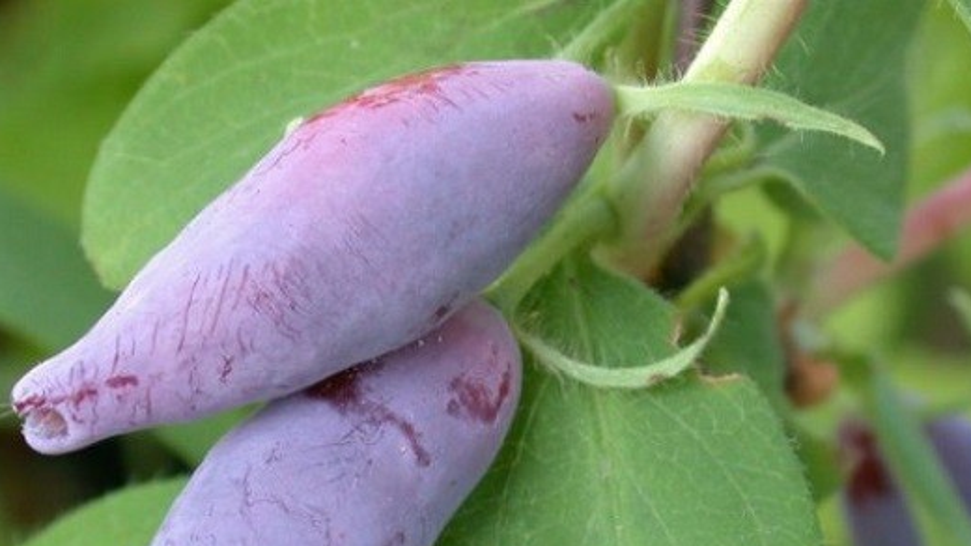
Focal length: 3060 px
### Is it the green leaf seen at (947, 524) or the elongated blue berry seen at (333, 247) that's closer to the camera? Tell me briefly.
The elongated blue berry.

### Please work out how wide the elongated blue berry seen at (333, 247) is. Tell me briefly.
Maybe 8mm.

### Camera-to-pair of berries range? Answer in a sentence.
The camera is 110mm from the pair of berries.

